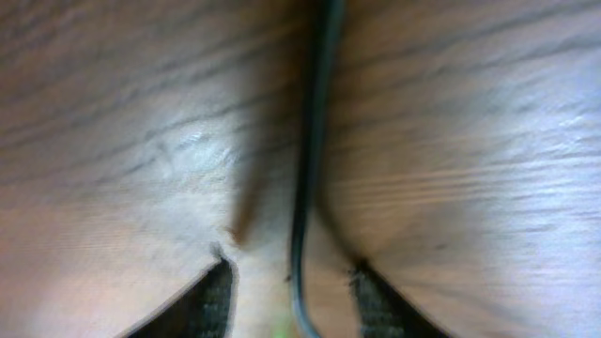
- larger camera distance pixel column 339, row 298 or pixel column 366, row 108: pixel column 339, row 298
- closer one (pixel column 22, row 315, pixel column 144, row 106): pixel column 144, row 106
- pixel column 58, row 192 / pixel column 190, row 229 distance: 4.3 cm
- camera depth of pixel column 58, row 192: 9.6 cm
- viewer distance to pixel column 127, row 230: 10.7 cm
